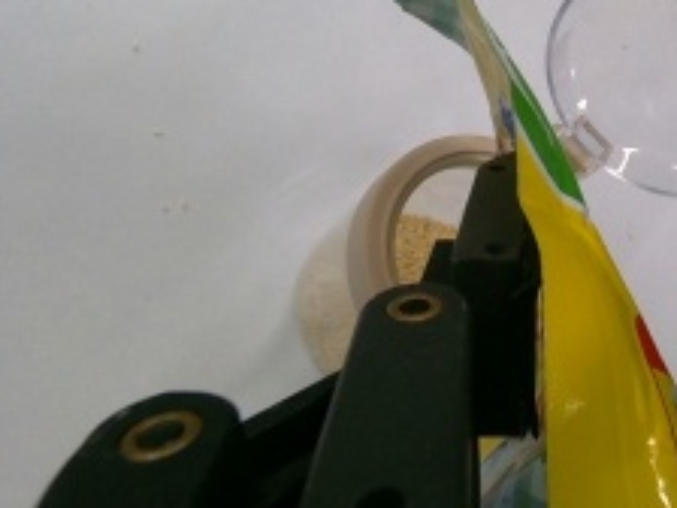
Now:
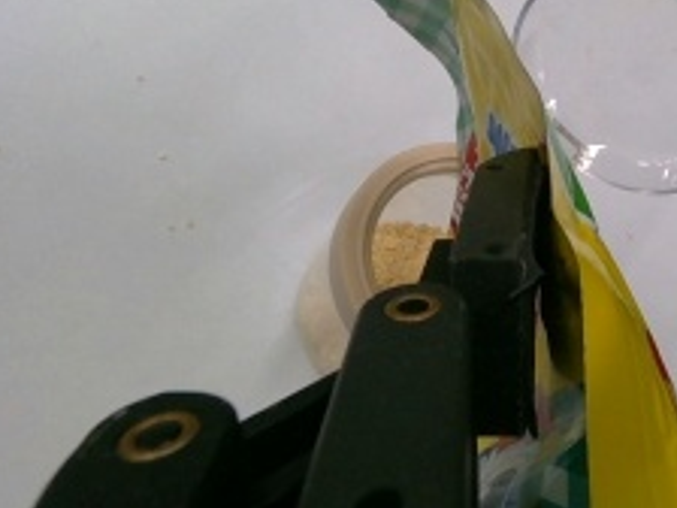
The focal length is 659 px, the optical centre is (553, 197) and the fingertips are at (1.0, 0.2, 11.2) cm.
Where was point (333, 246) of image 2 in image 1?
[352, 235]
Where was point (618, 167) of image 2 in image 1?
[651, 171]
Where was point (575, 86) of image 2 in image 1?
[609, 84]
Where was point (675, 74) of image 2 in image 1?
out of view
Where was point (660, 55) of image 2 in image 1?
out of view
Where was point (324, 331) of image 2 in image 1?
[327, 323]
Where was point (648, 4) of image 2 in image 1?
out of view
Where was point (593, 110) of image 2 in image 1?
[626, 110]
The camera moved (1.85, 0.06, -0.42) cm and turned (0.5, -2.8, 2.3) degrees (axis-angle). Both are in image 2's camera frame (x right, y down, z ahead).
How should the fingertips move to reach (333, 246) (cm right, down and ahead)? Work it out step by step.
In image 1: (352, 235)
Lens distortion: small
Corrected for the turn = (352, 235) rotated by (-0.5, 2.8, -2.3) degrees = (388, 248)
Disparity in x = 388 - 333 = 55 px
Pixels from centre = 388 - 553 = -165 px
Depth = (focal length × move right - pixels from centre × move ahead) / disparity = (659 × 1.85 - (-165) × (-0.42)) / 55 = (1219.15 - 69.3) / 55 = 1149.85 / 55 = 20.9 cm
Right of the camera = (x - centre x) × depth / focal length = (333 - 553) × 20.9 / 659 = -7.0 cm
Down from the camera = (y - centre y) × depth / focal length = (246 - 197) × 20.9 / 659 = 1.6 cm
Offset = (right, down, depth) - fingertips = (-7.0, 1.6, 20.9) - (1.0, 0.2, 11.2) = (-8.0, 1.4, 9.7) cm
If I closed now, would that point be between the fingertips? no
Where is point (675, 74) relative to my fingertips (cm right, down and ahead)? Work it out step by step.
In image 1: out of view, so can't triangulate
Depth ≈ 20.0 cm
Right of the camera = (x - centre x) × depth / focal length = (675 - 553) × 20.0 / 659 = 3.7 cm
Down from the camera = (y - centre y) × depth / focal length = (74 - 197) × 20.0 / 659 = -3.7 cm
Offset = (right, down, depth) - fingertips = (3.7, -3.7, 20.0) - (1.0, 0.2, 11.2) = (2.7, -3.9, 8.8) cm
If I closed now, would that point be between the fingertips? no
